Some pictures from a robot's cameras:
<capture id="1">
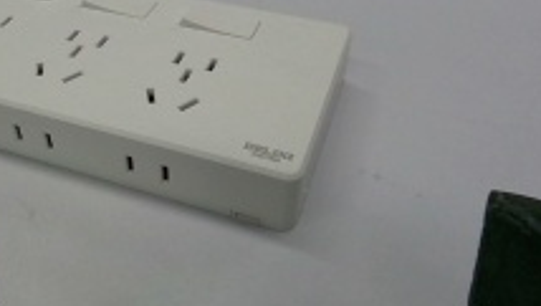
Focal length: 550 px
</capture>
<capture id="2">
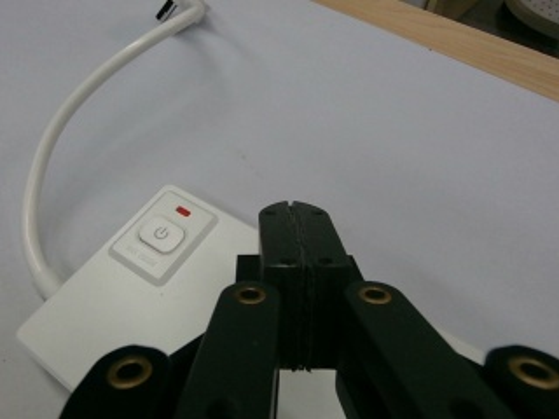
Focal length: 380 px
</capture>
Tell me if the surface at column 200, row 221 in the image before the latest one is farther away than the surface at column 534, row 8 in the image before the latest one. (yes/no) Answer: No.
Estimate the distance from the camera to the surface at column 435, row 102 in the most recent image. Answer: ~9.9 inches.
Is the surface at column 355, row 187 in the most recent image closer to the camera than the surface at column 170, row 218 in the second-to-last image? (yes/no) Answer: No.
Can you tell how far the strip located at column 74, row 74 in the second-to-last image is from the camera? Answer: ~7.3 inches.
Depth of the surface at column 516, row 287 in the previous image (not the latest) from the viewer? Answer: ~3.5 inches.
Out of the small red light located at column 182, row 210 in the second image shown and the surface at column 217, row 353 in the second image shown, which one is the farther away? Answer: The small red light located at column 182, row 210 in the second image shown.
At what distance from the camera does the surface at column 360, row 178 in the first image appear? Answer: ~7.8 inches.
